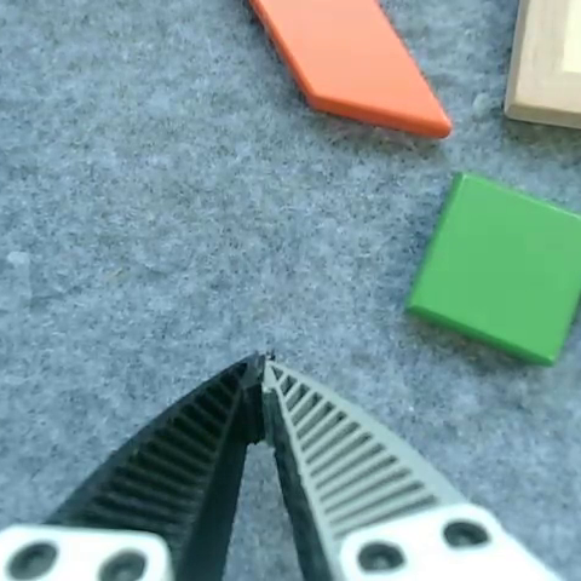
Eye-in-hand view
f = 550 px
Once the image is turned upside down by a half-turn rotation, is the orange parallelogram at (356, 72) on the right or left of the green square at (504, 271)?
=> Right
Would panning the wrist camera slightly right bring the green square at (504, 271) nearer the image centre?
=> Yes
